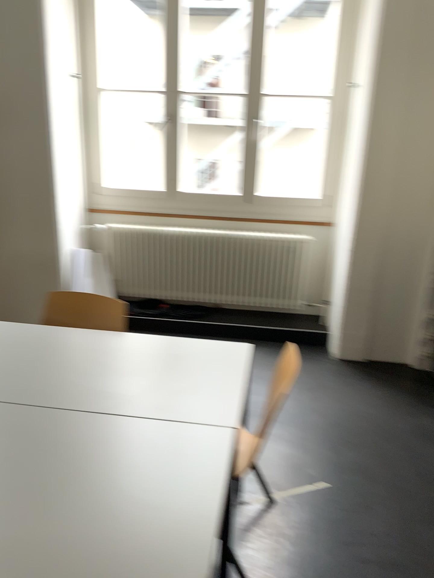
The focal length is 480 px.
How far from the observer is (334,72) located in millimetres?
3297

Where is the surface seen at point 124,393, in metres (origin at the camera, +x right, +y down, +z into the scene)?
(-0.31, 0.37, 1.61)

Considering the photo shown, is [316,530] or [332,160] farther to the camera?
[332,160]

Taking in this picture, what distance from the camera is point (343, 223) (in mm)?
3373

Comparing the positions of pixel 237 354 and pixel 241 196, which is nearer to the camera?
pixel 237 354

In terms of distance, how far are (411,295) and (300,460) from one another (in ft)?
4.93

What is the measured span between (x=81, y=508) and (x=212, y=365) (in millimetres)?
784

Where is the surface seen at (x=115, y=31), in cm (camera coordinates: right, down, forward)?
(-75, -187, 358)

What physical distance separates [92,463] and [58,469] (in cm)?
9

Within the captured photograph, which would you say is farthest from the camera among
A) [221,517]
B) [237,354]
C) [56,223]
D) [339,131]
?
[56,223]

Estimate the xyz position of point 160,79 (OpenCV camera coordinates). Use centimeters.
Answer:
(-41, -152, 358)

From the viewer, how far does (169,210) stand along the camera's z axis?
3.90 m

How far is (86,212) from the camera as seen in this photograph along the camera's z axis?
368 centimetres

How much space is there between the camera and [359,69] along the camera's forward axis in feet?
10.6

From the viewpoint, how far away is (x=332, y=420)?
2.77 m

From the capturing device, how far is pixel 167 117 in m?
3.67

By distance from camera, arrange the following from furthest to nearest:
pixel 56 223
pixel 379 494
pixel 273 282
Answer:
pixel 273 282 > pixel 56 223 > pixel 379 494

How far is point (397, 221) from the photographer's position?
126 inches

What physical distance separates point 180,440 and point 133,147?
2.93m

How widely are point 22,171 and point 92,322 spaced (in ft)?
5.43

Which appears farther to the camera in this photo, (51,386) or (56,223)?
(56,223)

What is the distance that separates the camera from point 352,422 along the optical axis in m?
2.77

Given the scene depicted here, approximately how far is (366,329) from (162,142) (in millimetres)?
2088
